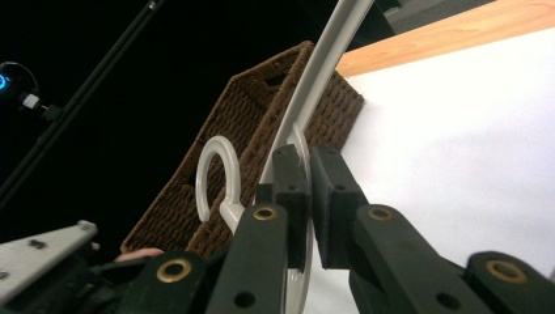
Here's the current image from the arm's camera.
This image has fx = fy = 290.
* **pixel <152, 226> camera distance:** 20.5 in
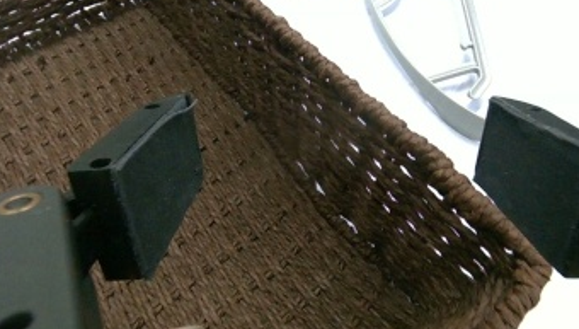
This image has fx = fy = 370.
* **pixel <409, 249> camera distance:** 7.1 in
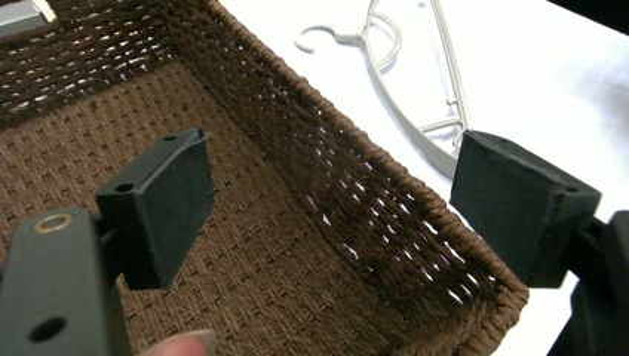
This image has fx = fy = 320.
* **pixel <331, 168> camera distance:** 7.9 in
